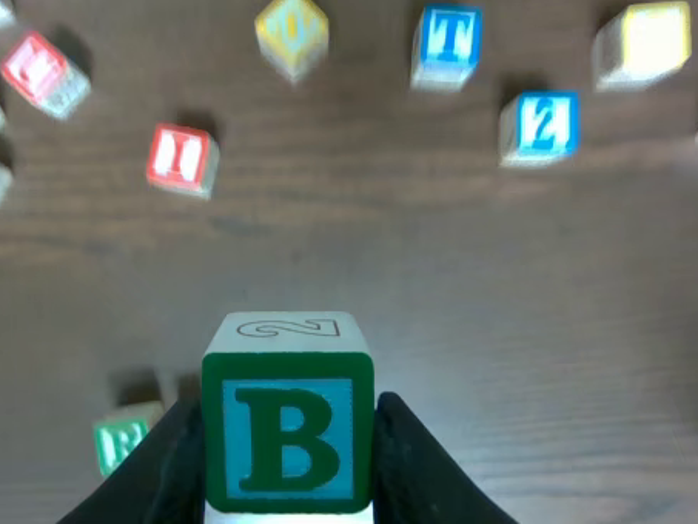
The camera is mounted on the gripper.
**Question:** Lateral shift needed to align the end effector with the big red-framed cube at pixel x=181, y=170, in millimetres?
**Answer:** 53 millimetres to the left

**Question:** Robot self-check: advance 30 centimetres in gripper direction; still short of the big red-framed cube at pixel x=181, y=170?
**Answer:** no

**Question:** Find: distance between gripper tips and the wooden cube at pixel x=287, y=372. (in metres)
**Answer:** 0.024 metres

